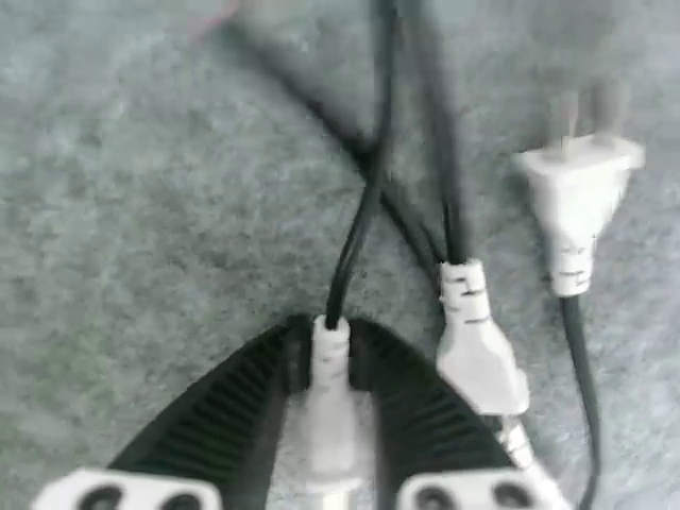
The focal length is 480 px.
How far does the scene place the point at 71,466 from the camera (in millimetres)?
118

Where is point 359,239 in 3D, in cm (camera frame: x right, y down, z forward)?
(0.2, -0.4, 11.1)

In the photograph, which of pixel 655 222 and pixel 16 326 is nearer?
pixel 16 326

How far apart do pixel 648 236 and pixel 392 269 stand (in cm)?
7.1

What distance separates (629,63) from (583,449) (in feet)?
0.384

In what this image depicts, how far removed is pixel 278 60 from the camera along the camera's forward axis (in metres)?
0.094

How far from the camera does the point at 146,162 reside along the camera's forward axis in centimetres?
9.7

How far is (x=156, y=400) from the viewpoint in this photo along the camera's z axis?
4.59 inches

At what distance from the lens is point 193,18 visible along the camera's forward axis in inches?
3.51

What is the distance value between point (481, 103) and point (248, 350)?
0.077 m

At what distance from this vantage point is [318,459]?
0.401 feet

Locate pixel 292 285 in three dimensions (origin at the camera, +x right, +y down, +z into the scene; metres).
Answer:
(-0.013, 0.007, 0.113)

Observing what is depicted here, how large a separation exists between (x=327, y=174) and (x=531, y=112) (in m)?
0.048

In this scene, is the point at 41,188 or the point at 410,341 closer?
the point at 41,188

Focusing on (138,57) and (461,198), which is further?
(461,198)

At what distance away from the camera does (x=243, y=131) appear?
0.098m

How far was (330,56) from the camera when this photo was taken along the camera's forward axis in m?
0.096
